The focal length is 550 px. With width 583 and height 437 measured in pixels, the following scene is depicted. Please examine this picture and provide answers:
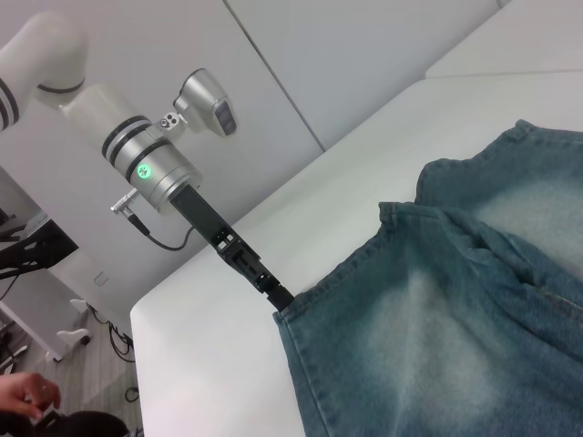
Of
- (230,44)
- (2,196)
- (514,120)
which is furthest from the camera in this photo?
(2,196)

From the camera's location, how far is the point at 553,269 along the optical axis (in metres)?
0.338

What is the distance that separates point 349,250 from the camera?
57.6 cm

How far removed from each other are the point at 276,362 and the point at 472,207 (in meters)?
0.224

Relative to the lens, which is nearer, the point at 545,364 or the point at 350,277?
the point at 545,364

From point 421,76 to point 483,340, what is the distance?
66.9cm

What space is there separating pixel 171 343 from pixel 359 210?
0.271 m

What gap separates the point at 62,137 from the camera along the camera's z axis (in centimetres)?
76.8

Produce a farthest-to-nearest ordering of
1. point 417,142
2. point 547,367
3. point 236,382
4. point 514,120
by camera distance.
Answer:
point 417,142 > point 514,120 > point 236,382 > point 547,367

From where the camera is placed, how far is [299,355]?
479 mm

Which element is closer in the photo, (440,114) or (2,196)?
(440,114)

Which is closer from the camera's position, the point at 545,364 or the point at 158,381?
the point at 545,364

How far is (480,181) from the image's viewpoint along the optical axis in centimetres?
52.0

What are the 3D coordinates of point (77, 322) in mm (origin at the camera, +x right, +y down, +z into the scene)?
(-1336, 627, 3389)

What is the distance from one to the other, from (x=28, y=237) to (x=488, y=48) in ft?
4.931

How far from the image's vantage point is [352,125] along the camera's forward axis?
92.2 cm

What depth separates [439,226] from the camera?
1.457ft

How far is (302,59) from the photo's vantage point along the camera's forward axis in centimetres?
86.5

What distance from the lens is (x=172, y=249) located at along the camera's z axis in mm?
864

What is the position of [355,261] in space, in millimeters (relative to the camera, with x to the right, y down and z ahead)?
(57, 41, 540)

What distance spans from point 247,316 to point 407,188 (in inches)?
8.84

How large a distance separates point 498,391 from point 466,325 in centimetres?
5.9

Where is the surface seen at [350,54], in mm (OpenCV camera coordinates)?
(85, -267, 889)
